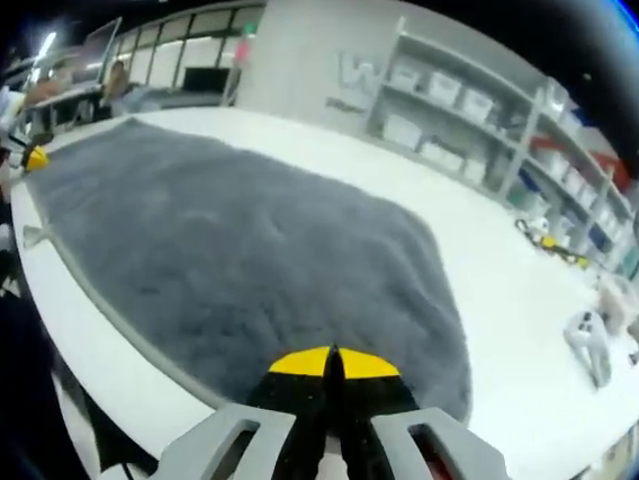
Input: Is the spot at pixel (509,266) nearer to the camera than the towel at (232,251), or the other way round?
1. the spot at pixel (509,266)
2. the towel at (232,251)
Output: 2.
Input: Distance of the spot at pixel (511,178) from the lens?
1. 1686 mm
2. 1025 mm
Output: 1.
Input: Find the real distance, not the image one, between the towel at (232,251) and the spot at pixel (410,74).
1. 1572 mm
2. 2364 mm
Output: 2.
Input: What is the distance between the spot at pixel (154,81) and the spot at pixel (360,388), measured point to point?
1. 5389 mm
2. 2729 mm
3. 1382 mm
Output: 1.
